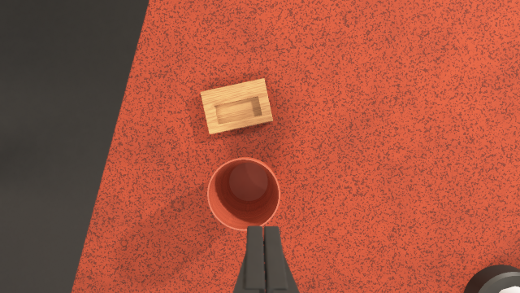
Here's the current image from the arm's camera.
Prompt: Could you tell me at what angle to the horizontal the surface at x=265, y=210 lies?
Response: Approximately 83 deg

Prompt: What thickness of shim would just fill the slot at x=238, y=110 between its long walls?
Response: Approximately 0.02 meters

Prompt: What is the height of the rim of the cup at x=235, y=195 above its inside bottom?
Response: Approximately 0.07 meters

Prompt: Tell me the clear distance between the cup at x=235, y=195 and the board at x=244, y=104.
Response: Approximately 0.04 meters

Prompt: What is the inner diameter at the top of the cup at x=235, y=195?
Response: Approximately 0.07 meters

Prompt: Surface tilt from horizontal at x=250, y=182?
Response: Approximately 0 deg

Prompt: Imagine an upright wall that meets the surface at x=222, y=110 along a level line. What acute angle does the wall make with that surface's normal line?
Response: Approximately 1 deg

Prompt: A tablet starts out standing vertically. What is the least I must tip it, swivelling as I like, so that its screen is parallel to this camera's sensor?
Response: Approximately 87 deg

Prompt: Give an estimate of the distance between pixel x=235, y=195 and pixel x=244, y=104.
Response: Approximately 0.11 meters

